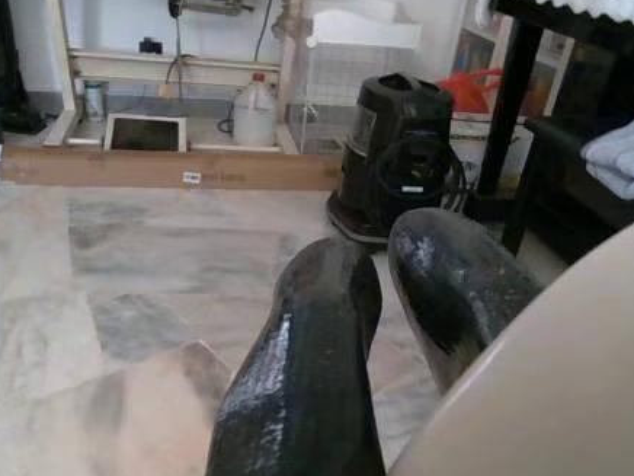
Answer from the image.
does point [281, 248] sit closer to the lens than point [42, 290] does
True or false? false
Point [527, 287] or point [149, 371]: which one is farther away from the camera? point [149, 371]
distance camera point [69, 318] 46.4 in
Give me the range from the camera to point [624, 37]. 41.2 in
